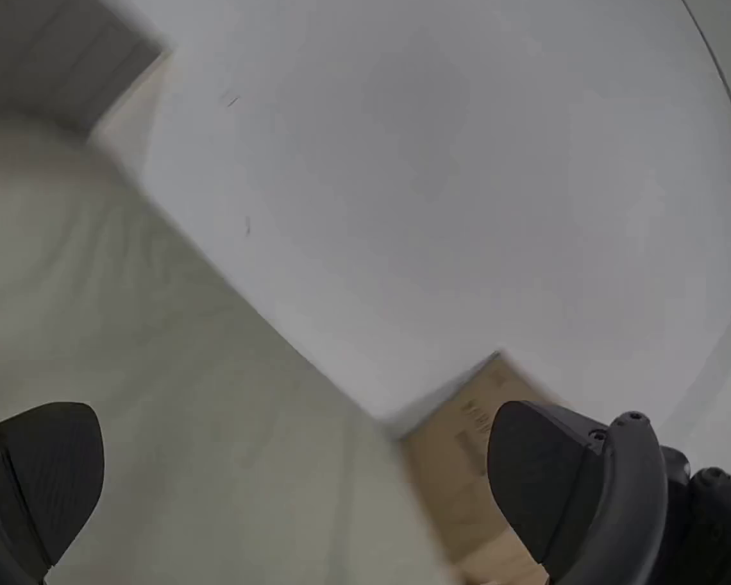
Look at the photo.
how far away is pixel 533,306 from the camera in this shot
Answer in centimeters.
about 127.9cm
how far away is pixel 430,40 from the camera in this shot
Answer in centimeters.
about 97.3cm
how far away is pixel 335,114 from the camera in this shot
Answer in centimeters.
about 100.0cm
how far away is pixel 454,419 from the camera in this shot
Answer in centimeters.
about 123.2cm
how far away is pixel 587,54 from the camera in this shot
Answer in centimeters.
about 105.1cm
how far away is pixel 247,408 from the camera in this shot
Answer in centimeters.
about 66.1cm
